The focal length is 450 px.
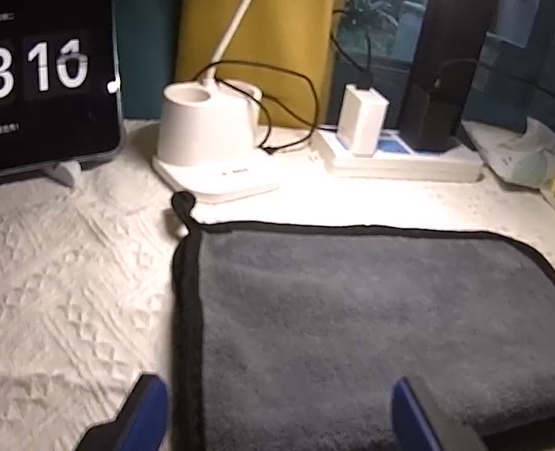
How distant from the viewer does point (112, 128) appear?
377 millimetres

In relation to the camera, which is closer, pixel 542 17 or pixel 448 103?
pixel 448 103

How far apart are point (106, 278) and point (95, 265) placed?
0.049 feet

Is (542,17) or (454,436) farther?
(542,17)

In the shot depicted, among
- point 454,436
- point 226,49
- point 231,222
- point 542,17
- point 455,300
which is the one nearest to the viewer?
point 454,436

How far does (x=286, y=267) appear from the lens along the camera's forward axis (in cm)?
29.6

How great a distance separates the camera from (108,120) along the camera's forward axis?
375mm

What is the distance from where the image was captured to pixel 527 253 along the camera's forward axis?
35.6 centimetres

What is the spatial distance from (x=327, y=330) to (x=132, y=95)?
13.04 inches

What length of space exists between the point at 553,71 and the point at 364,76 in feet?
7.188

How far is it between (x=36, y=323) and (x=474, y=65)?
24.37 inches

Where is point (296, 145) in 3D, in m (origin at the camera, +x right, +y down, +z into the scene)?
(0.020, -0.086, 0.479)

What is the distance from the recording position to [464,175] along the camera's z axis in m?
0.479

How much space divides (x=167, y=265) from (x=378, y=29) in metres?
2.681

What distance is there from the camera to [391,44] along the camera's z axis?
257.2cm

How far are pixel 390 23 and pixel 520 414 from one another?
9.203 ft

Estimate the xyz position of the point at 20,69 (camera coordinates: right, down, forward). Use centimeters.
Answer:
(-21.9, -14.0, 32.9)

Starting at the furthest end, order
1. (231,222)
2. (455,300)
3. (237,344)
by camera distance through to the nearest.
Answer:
(231,222), (455,300), (237,344)

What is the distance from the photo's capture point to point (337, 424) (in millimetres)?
186

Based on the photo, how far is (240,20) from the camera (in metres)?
0.360

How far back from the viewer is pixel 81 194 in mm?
343

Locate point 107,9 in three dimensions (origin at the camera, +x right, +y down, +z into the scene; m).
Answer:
(-0.154, -0.203, 0.362)

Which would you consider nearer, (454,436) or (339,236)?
(454,436)
